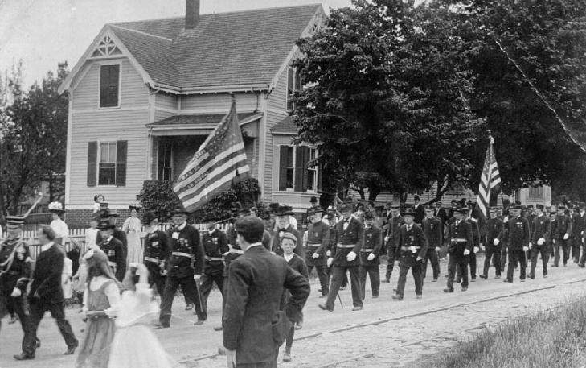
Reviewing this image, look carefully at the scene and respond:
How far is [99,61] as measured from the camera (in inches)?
1211

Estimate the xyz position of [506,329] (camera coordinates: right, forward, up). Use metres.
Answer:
(2.68, 9.49, -1.83)

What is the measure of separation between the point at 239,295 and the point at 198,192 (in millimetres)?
8544

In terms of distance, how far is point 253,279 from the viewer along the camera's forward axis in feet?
18.7

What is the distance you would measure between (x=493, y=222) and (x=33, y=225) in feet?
67.4

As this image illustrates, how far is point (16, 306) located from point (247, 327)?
5.25 metres

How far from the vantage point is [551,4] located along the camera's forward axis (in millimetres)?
25891

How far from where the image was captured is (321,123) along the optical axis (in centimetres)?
2609

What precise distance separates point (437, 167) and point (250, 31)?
35.5 feet

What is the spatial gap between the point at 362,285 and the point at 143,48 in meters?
18.6

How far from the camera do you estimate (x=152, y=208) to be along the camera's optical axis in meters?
28.7

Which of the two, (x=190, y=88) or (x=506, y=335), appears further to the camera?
(x=190, y=88)

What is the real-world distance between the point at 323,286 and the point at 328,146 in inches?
452

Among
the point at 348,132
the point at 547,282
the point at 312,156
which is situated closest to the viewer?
the point at 547,282

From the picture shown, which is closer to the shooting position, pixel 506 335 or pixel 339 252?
pixel 506 335

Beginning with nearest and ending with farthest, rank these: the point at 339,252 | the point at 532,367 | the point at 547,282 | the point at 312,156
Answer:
1. the point at 532,367
2. the point at 339,252
3. the point at 547,282
4. the point at 312,156

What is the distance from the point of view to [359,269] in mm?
14812

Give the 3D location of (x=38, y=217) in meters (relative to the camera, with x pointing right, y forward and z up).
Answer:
(-13.04, 38.62, -1.73)

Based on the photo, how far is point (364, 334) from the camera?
36.6ft

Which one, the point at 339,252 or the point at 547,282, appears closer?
the point at 339,252

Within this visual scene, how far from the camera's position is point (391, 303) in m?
14.8

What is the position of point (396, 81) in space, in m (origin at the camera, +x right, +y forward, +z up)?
(3.43, 24.95, 3.37)

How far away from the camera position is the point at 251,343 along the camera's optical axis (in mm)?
5676
